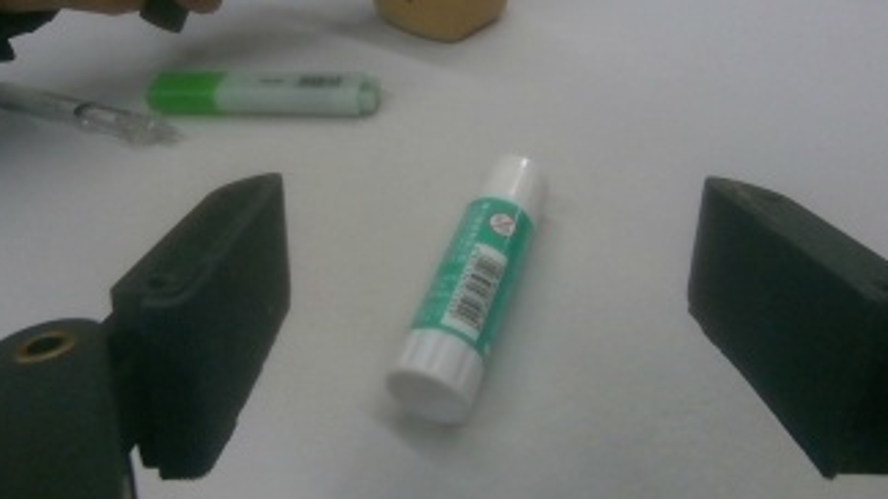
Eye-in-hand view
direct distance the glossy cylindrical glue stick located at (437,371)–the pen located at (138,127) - 21.9 centimetres
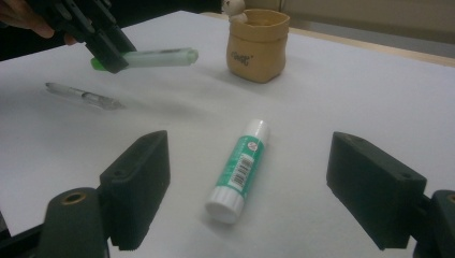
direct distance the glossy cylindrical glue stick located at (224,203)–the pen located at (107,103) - 22.0 centimetres
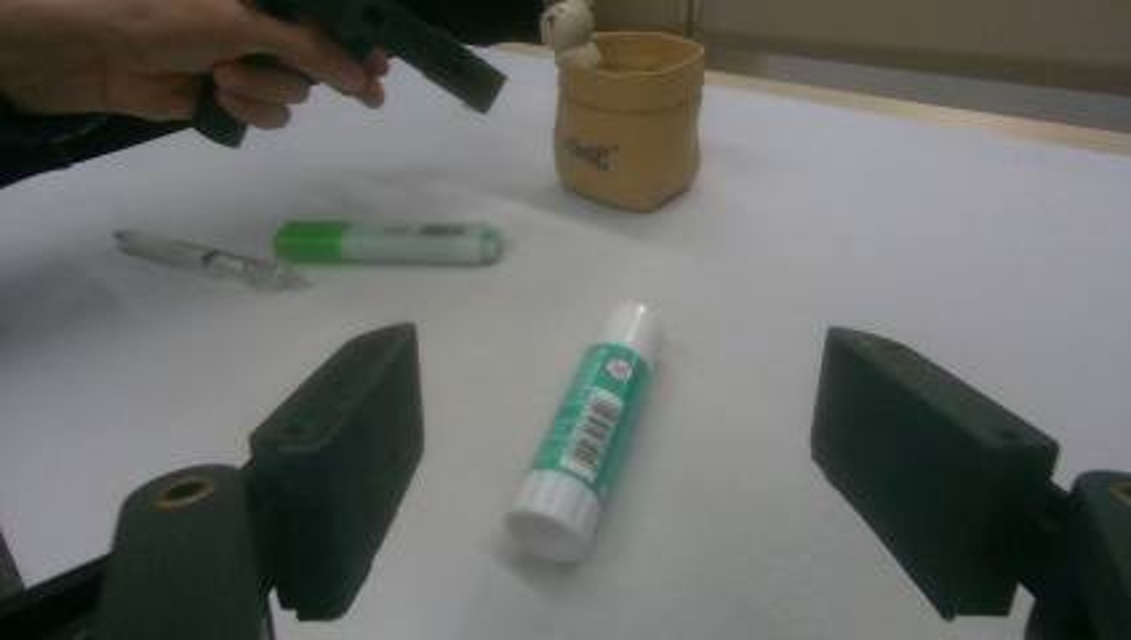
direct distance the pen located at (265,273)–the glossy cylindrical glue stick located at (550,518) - 22.1 centimetres
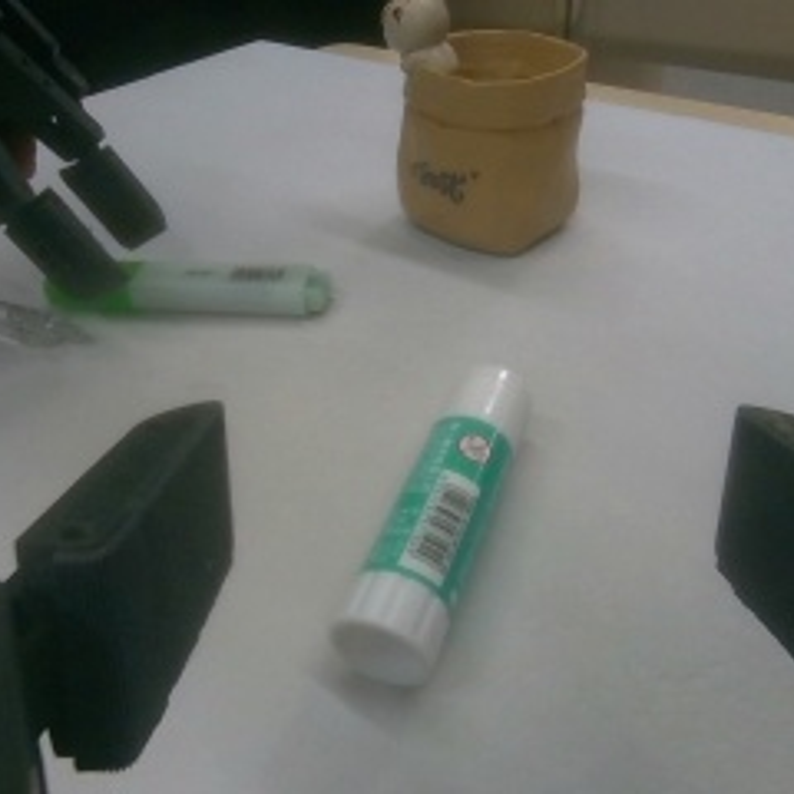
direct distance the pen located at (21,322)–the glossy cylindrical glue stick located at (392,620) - 22.5 centimetres
